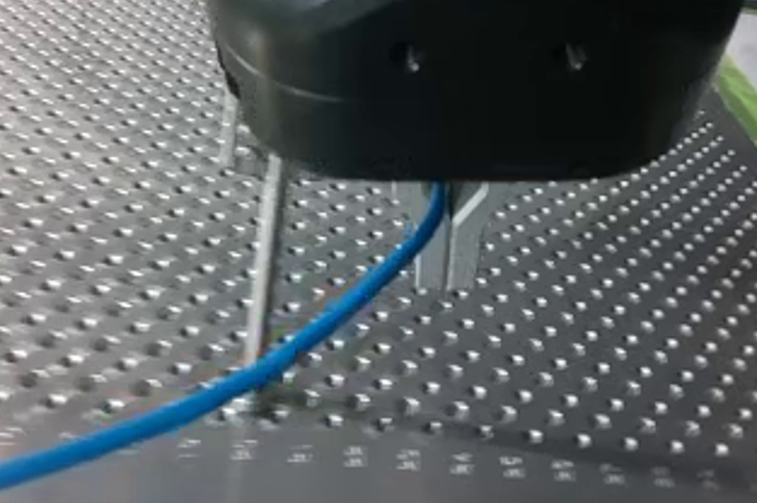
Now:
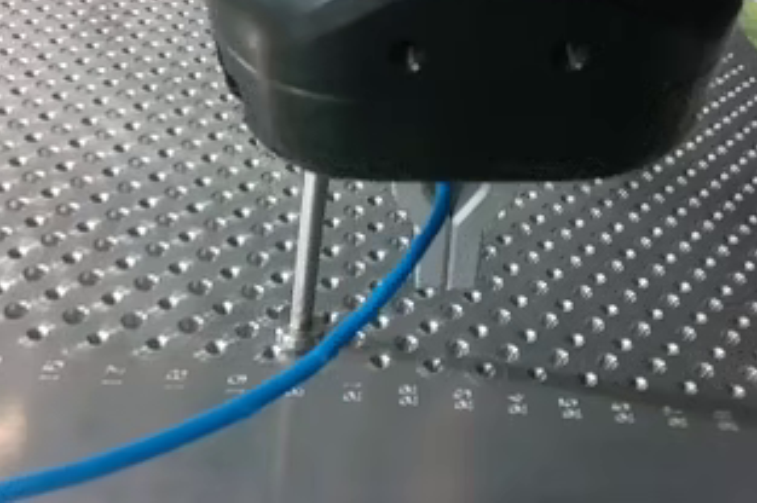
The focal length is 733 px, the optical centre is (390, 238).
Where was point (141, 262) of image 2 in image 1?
[102, 323]
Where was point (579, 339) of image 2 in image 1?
[526, 395]
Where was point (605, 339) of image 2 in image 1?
[553, 395]
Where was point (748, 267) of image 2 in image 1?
[694, 318]
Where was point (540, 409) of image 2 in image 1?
[483, 469]
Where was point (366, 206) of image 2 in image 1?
[327, 261]
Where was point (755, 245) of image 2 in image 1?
[703, 296]
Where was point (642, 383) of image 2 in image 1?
[584, 440]
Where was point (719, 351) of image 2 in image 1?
[660, 406]
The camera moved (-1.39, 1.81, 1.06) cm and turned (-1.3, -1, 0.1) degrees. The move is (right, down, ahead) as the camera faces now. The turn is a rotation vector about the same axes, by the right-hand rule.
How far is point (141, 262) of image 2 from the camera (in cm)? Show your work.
In image 1: (102, 323)
Lens distortion: small
With the camera's turn undone = (102, 323) rotated by (1.3, 1, -0.1) degrees = (117, 306)
Disparity in y = 306 − 262 = 44 px
Pixels from centre = 306 − 238 = 68 px
Depth = (focal length × move down − pixels from centre × move ahead) ÷ disparity = (733 × 1.81 − 68 × 1.06) ÷ 44 = (1326.73 − 72.08) ÷ 44 = 1254.65 ÷ 44 = 28.5 cm
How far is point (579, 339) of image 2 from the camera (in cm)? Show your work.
In image 1: (526, 395)
Lens distortion: small
With the camera's turn undone = (526, 395) rotated by (1.3, 1, -0.1) degrees = (539, 378)
Disparity in x = 539 − 579 = -40 px
Pixels from centre = 539 − 390 = 149 px
Depth = (focal length × move right − pixels from centre × move ahead) ÷ disparity = (733 × (-1.39) − 149 × 1.06) ÷ (-40) = (-1018.87 − 157.94) ÷ (-40) = -1176.81 ÷ (-40) = 29.4 cm
